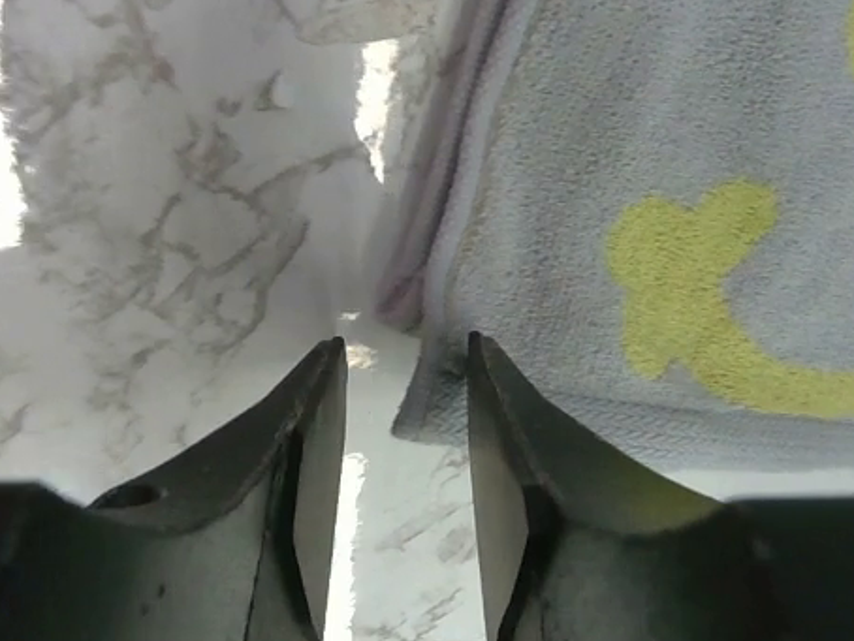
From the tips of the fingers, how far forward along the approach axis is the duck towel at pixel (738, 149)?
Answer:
38mm.
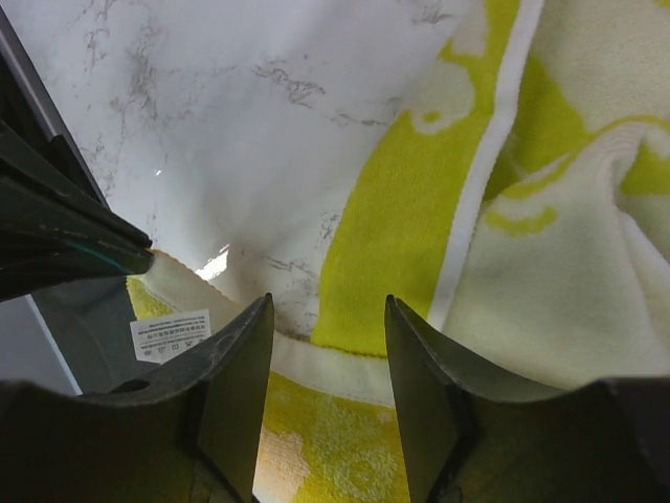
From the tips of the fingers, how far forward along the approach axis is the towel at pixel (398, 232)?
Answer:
25mm.
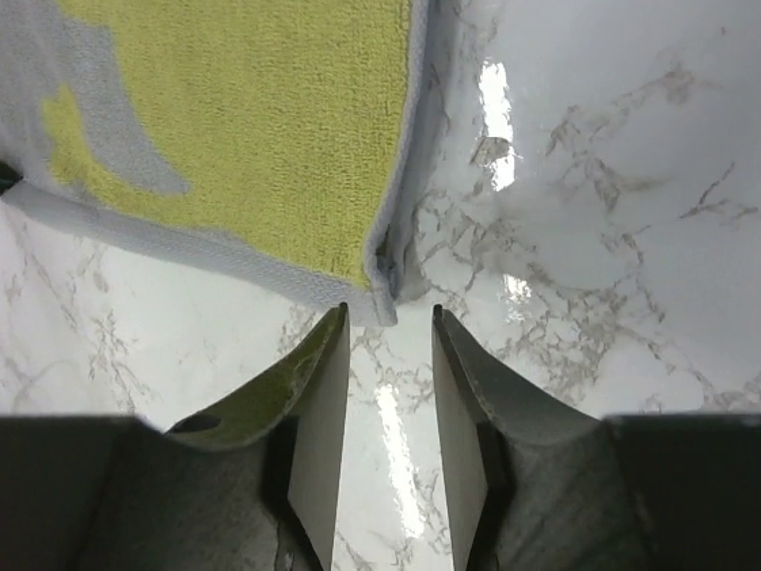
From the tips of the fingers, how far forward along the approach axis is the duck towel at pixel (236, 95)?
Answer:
77mm.
